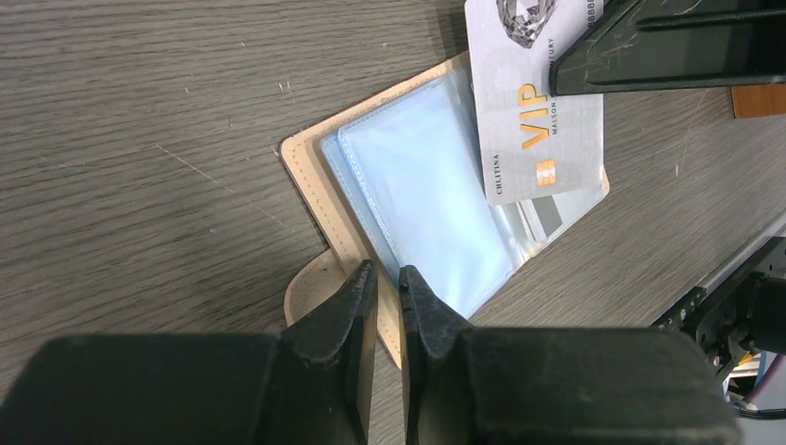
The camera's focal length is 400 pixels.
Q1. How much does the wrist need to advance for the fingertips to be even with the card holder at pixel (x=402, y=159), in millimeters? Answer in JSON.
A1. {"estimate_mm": 33}

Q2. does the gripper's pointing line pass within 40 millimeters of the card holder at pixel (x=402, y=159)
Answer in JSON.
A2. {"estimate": true}

